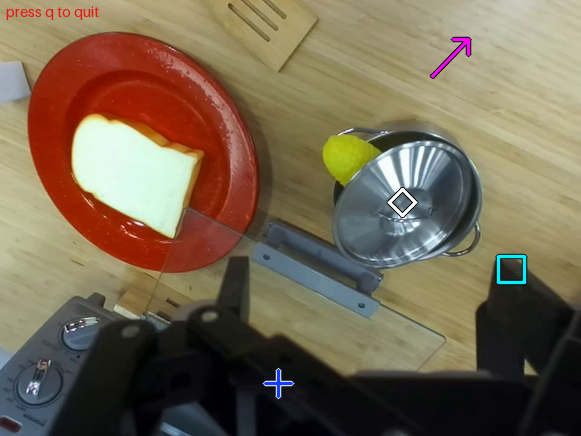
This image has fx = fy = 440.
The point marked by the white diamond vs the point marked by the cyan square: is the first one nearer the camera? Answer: No.
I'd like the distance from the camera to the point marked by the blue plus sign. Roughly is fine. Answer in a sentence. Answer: The range from the camera to the point marked by the blue plus sign is 8 cm.
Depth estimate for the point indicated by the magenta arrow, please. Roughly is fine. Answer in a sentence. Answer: The range from the camera to the point indicated by the magenta arrow is 36 cm.
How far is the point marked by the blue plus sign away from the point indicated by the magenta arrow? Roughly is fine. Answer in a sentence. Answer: The estimated distance from the point indicated by the magenta arrow to the point marked by the blue plus sign is 36 cm.
